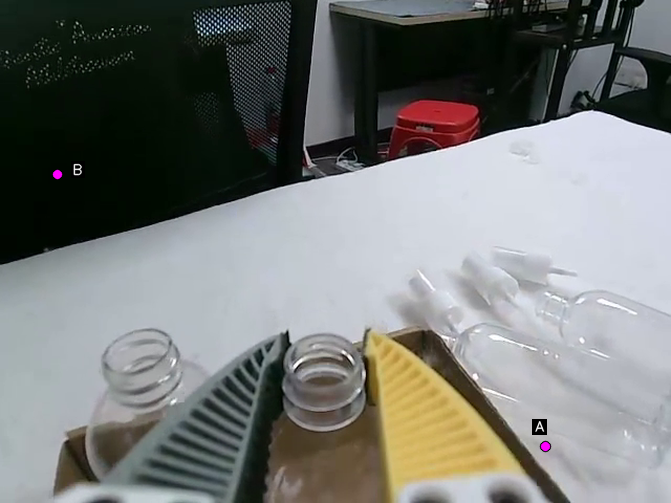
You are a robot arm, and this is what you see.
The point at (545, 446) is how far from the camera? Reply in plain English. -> The point at (545, 446) appears at a camera distance of 248 mm.
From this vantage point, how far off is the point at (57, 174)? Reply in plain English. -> The distance between the camera and the point at (57, 174) comes out to 481 mm.
